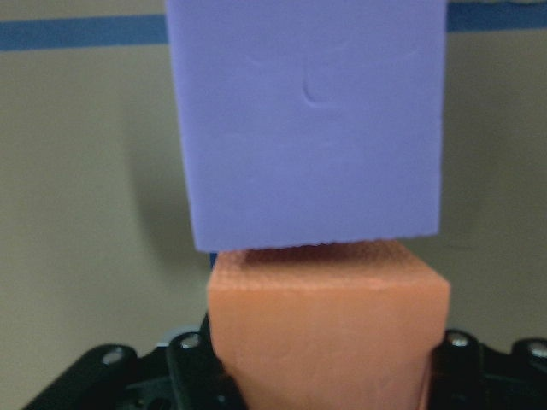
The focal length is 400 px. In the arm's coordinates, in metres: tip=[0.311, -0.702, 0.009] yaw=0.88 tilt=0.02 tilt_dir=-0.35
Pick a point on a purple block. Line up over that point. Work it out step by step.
Purple block: at (310, 98)
Where the gripper would land: (309, 300)
Error right in the picture ≈ -0.002 m
Error up in the picture ≈ 0.076 m
Picture right, in the arm's axes = (cos(yaw), sin(yaw)) = (cos(0.88), sin(0.88)) = (0.637, 0.771)
Picture up, in the arm's axes = (-sin(yaw), cos(yaw)) = (-0.771, 0.637)
Move = error right × picture right + error up × picture up = -0.002 × (0.637, 0.771) + 0.076 × (-0.771, 0.637) = (-0.060, 0.047) m
Target = tip + move = (0.311, -0.702) + (-0.060, 0.047) = (0.251, -0.655) m
Length of the move = √((-0.060)² + 0.047²) = 0.076 m
Already lined up (within 0.02 m)? 0.076 ≥ 0.02, so no
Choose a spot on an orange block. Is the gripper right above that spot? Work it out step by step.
Orange block: at (326, 326)
Where the gripper would land: (309, 300)
Error right in the picture ≈ 0.002 m
Error up in the picture ≈ 0.021 m, after correcting for the viewing angle (in raw pixels, the point is below the landing spot)
Picture right, in the arm's axes = (cos(yaw), sin(yaw)) = (cos(0.88), sin(0.88)) = (0.637, 0.771)
Picture up, in the arm's axes = (-sin(yaw), cos(yaw)) = (-0.771, 0.637)
Move = error right × picture right + error up × picture up = 0.002 × (0.637, 0.771) + 0.021 × (-0.771, 0.637) = (-0.015, 0.015) m
Target = tip + move = (0.311, -0.702) + (-0.015, 0.015) = (0.296, -0.687) m
Length of the move = √((-0.015)² + 0.015²) = 0.021 m
Lined up (within 0.02 m)? 0.021 ≥ 0.02, so no
